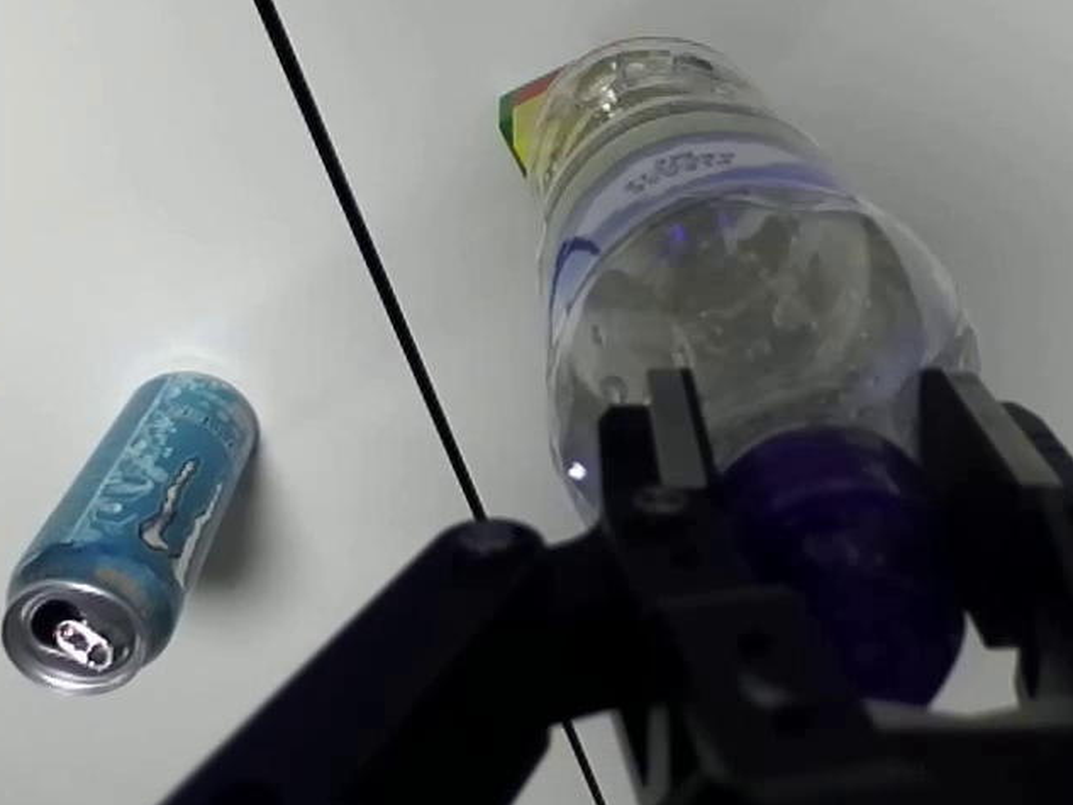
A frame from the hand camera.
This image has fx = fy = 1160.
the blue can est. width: 6.3 centimetres
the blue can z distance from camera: 46.7 centimetres
